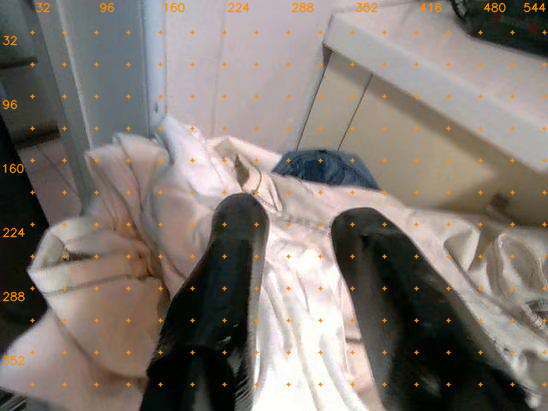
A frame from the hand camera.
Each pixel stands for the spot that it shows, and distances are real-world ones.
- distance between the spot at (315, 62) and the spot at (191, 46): 156 mm.
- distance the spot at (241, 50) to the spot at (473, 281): 255 mm.
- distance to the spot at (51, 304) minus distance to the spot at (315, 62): -223 mm.
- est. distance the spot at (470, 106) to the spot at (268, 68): 179 mm.
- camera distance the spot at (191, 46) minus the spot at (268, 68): -72 mm.
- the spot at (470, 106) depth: 299 mm.
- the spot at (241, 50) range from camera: 262 mm.
